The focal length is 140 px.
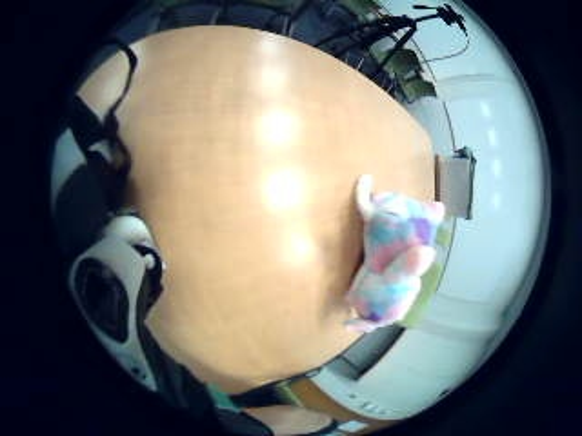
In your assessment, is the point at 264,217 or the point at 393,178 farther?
the point at 393,178

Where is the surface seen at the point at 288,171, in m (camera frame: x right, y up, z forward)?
(-0.005, 0.024, 0.086)

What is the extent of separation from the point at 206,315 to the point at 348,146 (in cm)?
17.4

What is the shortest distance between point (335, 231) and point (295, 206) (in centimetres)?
4.5

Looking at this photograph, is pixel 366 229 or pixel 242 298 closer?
pixel 242 298

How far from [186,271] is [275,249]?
0.189 feet

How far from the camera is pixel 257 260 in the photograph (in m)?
0.08

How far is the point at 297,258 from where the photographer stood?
0.10 m

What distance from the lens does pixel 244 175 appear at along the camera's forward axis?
2.87 inches

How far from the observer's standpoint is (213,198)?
66 mm

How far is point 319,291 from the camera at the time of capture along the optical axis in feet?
0.37

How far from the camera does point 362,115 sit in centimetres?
11.8

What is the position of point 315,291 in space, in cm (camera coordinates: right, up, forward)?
(1.8, -7.3, 11.1)

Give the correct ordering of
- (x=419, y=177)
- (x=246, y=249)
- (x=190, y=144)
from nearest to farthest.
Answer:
(x=190, y=144)
(x=246, y=249)
(x=419, y=177)

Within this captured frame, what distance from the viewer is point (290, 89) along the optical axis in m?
0.08

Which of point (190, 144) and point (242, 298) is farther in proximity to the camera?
point (242, 298)

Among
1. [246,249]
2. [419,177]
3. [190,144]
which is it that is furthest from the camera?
[419,177]

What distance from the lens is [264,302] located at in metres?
0.09

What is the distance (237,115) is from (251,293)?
0.11 meters

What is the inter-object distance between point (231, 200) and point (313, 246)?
0.07m

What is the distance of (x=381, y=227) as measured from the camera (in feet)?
0.35

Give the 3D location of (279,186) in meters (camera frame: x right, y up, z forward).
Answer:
(-0.010, 0.015, 0.084)

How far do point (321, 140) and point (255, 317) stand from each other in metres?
0.14
